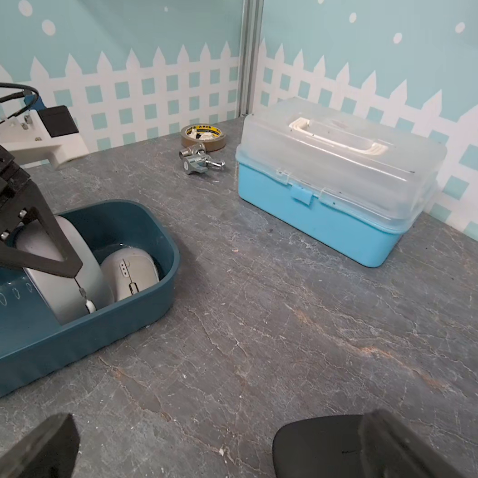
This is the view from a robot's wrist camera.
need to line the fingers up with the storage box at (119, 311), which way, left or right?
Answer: Left.
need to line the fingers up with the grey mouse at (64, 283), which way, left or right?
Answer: Left.
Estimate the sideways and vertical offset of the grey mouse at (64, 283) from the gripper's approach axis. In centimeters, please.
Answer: Left by 14.3 cm, down by 5.1 cm.
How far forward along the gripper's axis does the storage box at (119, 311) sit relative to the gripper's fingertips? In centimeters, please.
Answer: 17.0 cm.
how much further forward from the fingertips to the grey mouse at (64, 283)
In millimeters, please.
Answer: 179 mm.
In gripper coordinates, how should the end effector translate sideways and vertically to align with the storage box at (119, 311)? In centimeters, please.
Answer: Left by 9.4 cm, down by 7.3 cm.
